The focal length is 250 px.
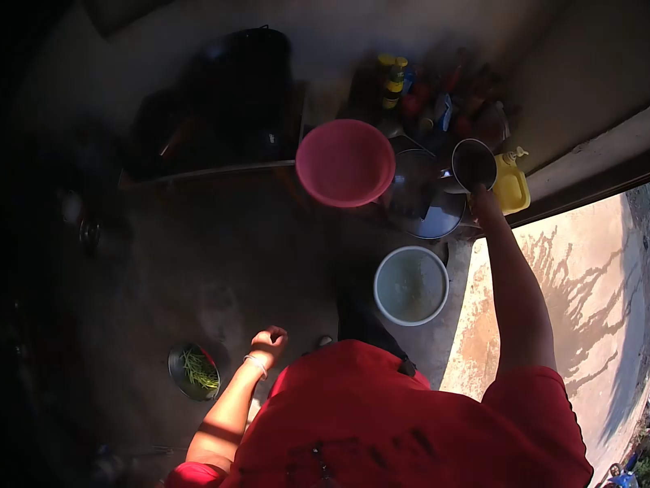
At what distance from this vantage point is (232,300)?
1.34m

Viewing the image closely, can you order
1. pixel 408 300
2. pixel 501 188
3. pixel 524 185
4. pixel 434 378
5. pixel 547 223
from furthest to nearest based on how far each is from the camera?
pixel 547 223
pixel 434 378
pixel 408 300
pixel 501 188
pixel 524 185

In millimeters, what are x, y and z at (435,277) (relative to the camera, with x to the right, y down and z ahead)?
(485, 148, 1016)

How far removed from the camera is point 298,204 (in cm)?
160.0

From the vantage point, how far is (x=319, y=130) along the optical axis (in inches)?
26.02

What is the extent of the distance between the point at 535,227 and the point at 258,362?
2.11m

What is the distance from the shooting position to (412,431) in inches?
6.60

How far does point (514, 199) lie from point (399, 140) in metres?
0.42

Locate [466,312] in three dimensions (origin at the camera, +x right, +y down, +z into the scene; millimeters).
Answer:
(846, 417, 1301)

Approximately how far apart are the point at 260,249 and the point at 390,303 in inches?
33.45

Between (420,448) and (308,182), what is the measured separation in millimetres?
645

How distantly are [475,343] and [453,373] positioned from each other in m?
0.24

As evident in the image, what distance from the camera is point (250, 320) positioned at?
1.39 m

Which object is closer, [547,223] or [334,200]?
[334,200]

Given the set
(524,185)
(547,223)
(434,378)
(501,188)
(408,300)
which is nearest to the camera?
(524,185)

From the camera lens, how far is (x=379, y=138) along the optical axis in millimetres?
661

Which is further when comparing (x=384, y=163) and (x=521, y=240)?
(x=521, y=240)

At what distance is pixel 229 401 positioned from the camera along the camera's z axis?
354 mm

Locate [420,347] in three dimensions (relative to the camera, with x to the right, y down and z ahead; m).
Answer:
(0.534, 0.599, 1.276)

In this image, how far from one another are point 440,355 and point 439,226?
0.92 meters

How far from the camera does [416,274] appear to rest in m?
1.04

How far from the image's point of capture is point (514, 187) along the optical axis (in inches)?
21.26

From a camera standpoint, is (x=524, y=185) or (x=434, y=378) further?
(x=434, y=378)
